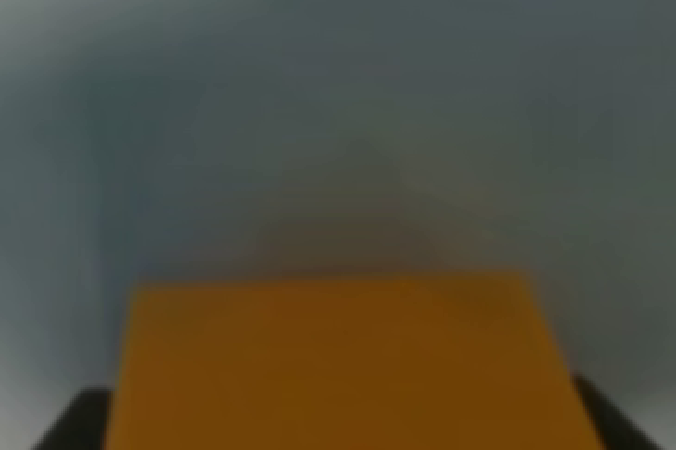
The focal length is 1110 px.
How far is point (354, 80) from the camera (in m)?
0.113
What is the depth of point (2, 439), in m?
0.132
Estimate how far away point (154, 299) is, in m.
0.115
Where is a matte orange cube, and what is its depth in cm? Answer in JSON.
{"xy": [378, 436], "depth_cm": 9.4}
